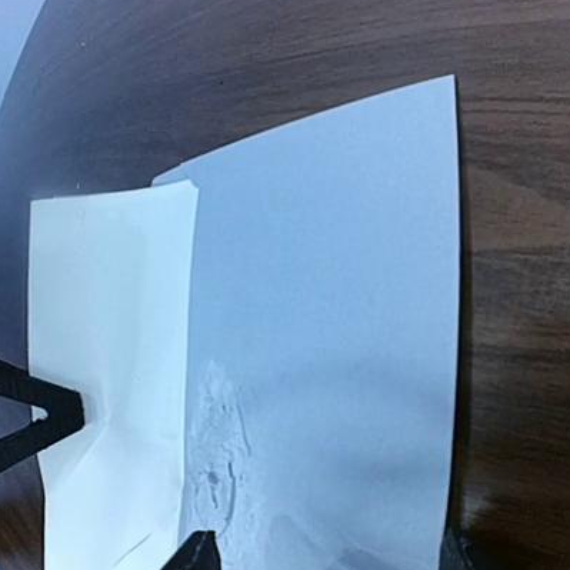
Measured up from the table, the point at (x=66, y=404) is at 18 mm.
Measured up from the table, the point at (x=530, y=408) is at 0 mm.
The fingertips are 17 mm off the table.
